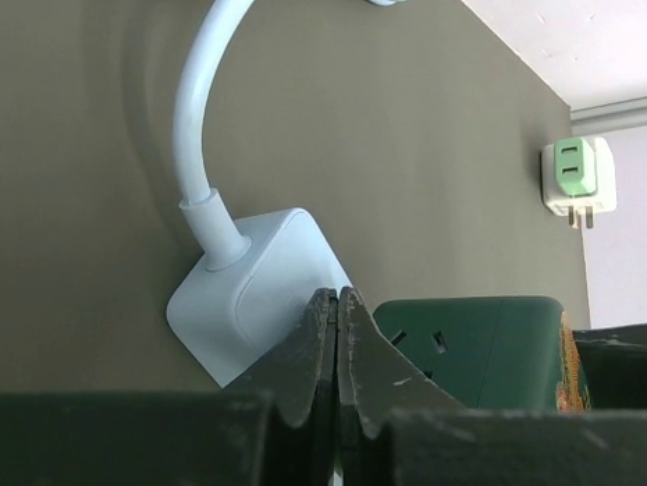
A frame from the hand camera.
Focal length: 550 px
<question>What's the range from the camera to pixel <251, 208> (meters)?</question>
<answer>It's 0.17m away.</answer>
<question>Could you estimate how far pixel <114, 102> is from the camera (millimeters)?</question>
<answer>Its depth is about 136mm.</answer>
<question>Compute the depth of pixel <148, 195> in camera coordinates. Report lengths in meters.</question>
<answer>Its depth is about 0.14m.</answer>
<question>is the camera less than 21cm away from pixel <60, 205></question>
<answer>Yes.</answer>
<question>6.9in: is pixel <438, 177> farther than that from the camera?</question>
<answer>Yes.</answer>
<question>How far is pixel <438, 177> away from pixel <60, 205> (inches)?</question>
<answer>Straight line: 9in.</answer>
